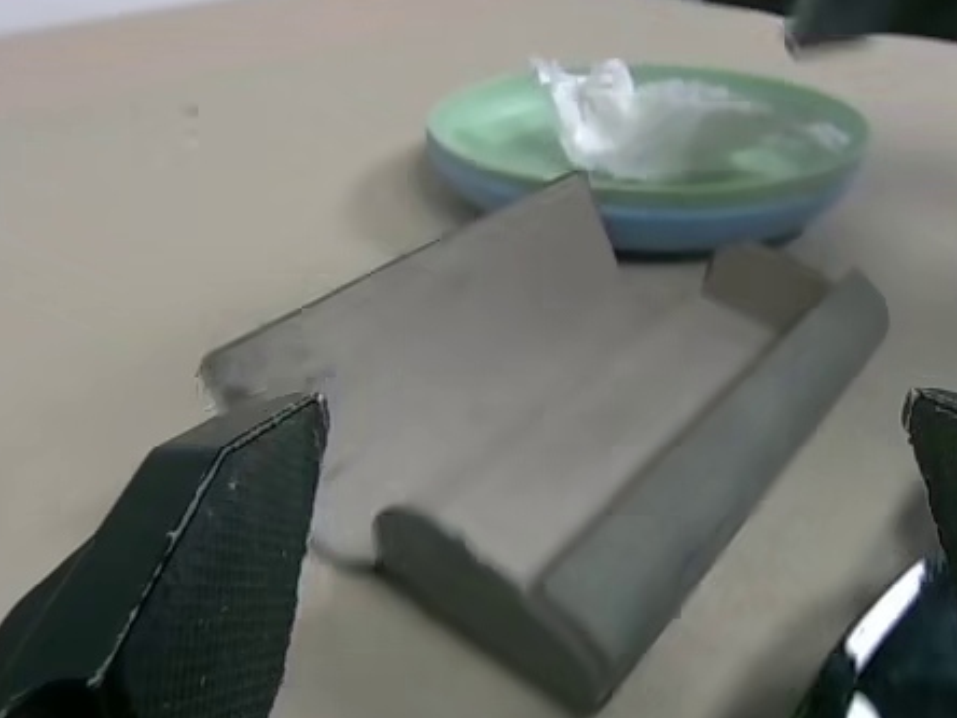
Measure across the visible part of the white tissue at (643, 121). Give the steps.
Real size ≈ 8.7 cm
Edges: (557, 114), (754, 131)
Size in the image = sqrt((754 - 557)^2 + (131 - 114)^2) = 198 px
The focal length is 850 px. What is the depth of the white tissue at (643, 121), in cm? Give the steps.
Depth = focal length * real size / size in the image = 850 * 8.7 / 198 = 37.3 cm
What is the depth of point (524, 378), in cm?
25.5
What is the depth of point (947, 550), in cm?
9.3
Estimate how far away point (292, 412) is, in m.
0.094
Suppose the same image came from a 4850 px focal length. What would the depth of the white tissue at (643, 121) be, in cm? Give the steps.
Depth = focal length * real size / size in the image = 4850 * 8.7 / 198 = 213.1 cm
